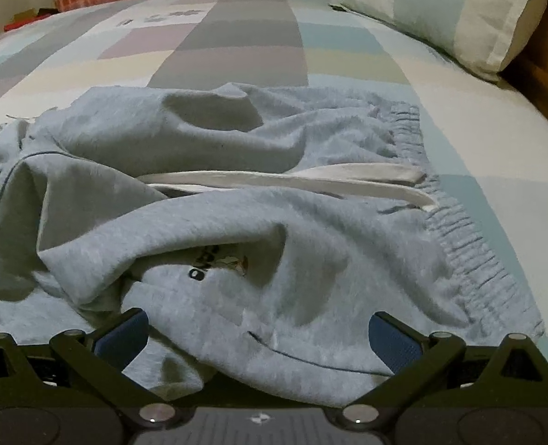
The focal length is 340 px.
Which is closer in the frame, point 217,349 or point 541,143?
point 217,349

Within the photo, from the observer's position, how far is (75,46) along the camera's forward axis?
2.165 ft

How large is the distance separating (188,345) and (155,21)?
915 mm

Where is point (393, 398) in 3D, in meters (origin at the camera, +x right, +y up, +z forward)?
(0.024, -0.035, 0.060)

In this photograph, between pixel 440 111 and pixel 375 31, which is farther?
pixel 375 31

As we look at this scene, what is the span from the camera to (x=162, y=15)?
0.839 meters

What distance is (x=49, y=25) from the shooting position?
97.9cm

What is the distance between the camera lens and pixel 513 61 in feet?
1.886

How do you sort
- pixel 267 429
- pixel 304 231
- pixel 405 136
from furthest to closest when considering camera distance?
pixel 405 136 > pixel 304 231 > pixel 267 429

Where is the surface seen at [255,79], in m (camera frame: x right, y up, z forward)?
(-0.025, 0.208, 0.471)

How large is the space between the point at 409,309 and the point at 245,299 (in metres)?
0.110

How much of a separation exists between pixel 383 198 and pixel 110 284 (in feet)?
0.684

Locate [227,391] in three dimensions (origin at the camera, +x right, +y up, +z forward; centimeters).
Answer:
(-2.6, -9.7, 18.0)

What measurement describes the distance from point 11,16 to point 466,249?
299.6cm

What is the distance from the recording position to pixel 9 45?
32.62 inches

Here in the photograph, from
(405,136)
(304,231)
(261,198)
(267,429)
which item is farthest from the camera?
(405,136)

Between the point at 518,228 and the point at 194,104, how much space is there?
328 millimetres

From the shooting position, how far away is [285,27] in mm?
694

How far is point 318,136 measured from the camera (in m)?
0.334

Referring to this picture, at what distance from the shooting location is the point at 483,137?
39.9 cm

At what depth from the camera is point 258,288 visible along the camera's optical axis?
18.6 cm

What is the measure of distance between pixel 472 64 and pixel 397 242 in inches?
22.93

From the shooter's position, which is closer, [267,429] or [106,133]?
[267,429]
